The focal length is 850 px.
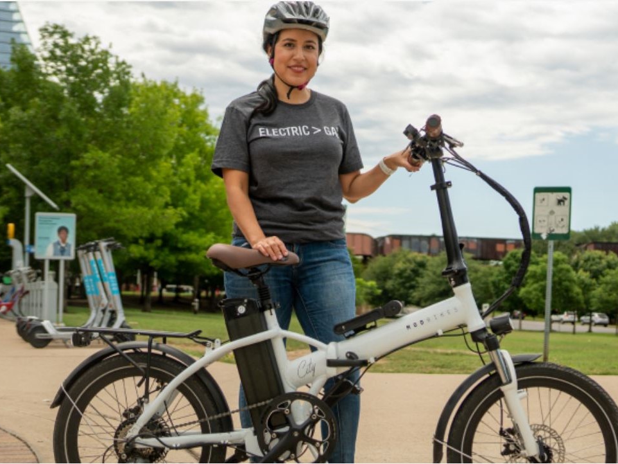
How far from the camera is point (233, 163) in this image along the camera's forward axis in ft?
11.4

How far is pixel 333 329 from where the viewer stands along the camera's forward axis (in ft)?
11.0

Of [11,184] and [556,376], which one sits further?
[11,184]

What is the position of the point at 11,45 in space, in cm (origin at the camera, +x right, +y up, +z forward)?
(-1041, 653, 2981)

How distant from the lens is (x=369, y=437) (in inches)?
211

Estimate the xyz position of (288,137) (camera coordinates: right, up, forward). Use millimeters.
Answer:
(-84, 384, 3484)

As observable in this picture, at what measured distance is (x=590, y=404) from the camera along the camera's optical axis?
10.5ft

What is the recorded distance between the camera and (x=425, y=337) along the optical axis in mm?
3246

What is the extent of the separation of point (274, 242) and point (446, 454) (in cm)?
103

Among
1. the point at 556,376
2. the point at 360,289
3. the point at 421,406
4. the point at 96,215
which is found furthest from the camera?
the point at 360,289

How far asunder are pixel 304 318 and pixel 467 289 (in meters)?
0.75

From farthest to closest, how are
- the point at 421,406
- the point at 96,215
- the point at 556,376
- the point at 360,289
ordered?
the point at 360,289
the point at 96,215
the point at 421,406
the point at 556,376

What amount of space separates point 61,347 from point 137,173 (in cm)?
1724

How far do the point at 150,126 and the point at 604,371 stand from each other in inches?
834

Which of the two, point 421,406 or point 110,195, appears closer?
point 421,406

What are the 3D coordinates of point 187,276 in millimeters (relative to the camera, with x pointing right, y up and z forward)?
(-6224, -2256, 43733)

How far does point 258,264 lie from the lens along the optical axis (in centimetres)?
326

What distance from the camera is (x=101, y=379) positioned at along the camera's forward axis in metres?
3.42

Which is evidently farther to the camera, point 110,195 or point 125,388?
point 110,195

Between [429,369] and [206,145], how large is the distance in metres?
29.2

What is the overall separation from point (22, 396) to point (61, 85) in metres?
22.4

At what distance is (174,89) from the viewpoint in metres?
38.9

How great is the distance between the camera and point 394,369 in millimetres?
9946
